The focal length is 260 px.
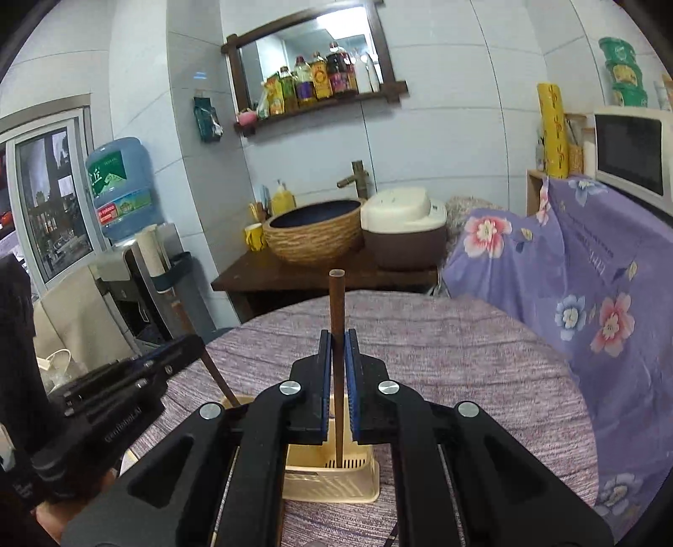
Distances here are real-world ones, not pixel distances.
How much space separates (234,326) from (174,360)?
1.040 m

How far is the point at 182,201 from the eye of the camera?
833mm

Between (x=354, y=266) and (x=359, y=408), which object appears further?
(x=354, y=266)

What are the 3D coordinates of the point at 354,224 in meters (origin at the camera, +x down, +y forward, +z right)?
(-0.143, 0.781, 0.053)

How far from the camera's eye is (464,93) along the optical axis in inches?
29.92

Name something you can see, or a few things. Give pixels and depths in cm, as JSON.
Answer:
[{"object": "yellow holder", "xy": [332, 480], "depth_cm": 15.7}]

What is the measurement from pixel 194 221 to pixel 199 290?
1.080 feet

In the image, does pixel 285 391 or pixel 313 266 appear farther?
pixel 313 266

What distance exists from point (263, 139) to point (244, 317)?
0.811 meters

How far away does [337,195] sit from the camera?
110.7 centimetres

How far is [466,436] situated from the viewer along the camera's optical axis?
0.051m

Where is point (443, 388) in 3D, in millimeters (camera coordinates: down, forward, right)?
(175, 337, 159)

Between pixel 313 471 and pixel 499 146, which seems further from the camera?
pixel 499 146

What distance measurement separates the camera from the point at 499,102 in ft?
2.398

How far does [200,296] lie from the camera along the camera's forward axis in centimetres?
103.1

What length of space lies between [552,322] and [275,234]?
88.8cm

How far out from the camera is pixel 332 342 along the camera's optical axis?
0.380 ft

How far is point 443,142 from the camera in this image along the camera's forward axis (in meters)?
0.887
